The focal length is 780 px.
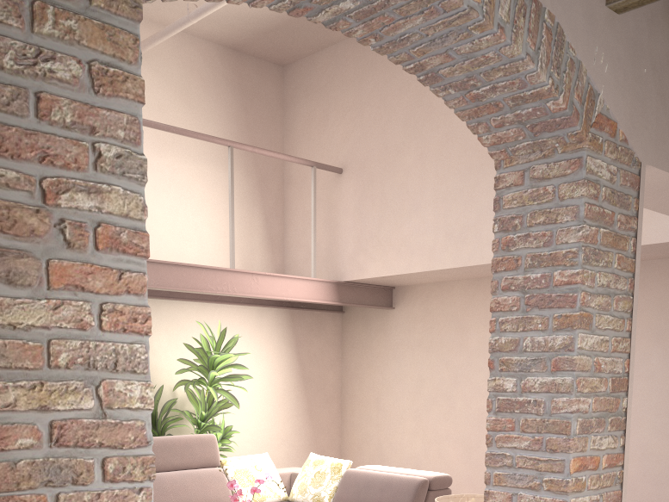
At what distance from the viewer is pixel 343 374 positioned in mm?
8086

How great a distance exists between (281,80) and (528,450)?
18.8 feet

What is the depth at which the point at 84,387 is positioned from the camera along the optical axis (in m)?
1.59

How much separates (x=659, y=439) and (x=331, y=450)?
134 inches

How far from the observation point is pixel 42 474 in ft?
4.90

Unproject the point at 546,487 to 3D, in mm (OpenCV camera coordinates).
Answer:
(823, 886, 2904)

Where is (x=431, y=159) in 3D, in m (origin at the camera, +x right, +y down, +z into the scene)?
(0.77, -0.68, 6.65)

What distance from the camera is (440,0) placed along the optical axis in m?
2.56

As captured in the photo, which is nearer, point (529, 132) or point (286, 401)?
point (529, 132)

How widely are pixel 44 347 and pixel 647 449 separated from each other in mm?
5171

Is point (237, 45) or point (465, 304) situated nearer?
point (465, 304)

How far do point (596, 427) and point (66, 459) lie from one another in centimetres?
215

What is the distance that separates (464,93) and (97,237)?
174cm

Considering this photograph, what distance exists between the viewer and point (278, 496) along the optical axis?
19.4ft

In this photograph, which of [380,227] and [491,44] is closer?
[491,44]

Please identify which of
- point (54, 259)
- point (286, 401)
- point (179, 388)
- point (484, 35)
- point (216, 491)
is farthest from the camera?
point (286, 401)

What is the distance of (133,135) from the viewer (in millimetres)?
1749

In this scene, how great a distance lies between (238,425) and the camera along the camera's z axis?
713 cm

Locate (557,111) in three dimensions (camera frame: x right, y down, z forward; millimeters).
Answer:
(771, -457, 2964)

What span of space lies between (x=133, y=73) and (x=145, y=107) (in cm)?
544

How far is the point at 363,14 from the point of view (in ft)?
8.67

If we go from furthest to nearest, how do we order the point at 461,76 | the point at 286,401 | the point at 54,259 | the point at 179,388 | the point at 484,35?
the point at 286,401, the point at 179,388, the point at 461,76, the point at 484,35, the point at 54,259

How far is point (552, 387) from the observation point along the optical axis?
2.96 m
